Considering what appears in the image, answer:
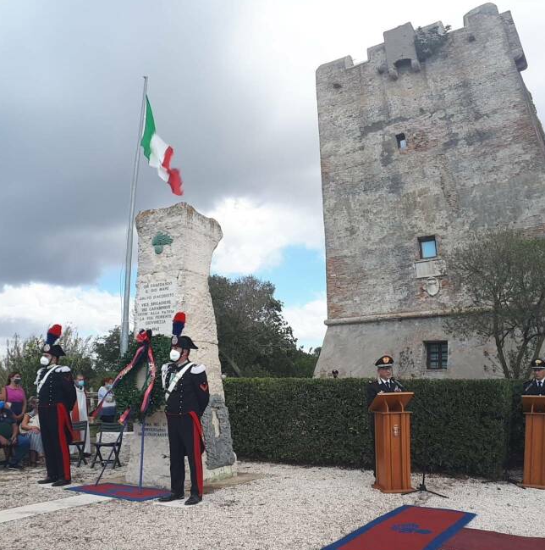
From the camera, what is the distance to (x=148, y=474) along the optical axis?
7.18m

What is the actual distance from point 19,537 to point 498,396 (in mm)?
6398

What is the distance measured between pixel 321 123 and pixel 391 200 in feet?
16.1

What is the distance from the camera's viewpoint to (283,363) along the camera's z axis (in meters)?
30.6

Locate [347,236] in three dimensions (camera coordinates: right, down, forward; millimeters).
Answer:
(2935, -1490, 19699)

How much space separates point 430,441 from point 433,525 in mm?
3123

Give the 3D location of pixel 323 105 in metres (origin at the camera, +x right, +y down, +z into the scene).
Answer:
(2.18, -7.22, 21.47)

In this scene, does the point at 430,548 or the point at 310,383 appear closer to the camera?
the point at 430,548

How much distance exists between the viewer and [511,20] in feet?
60.0

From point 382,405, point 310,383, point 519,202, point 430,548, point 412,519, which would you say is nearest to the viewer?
point 430,548

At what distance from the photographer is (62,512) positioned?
5.63m

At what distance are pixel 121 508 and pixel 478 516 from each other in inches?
155

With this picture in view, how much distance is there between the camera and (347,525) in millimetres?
5030

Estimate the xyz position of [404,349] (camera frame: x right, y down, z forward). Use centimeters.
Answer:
(463, 261, 1755)

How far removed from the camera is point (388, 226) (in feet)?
62.2

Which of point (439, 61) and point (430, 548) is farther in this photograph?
point (439, 61)

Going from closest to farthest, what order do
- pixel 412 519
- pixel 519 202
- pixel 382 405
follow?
pixel 412 519 < pixel 382 405 < pixel 519 202

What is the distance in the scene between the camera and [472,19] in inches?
747

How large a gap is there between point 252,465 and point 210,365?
2.50m

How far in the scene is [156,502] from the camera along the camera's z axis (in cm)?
610

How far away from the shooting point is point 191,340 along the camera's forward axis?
689 centimetres

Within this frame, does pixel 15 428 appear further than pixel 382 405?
Yes

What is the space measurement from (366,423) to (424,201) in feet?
39.3
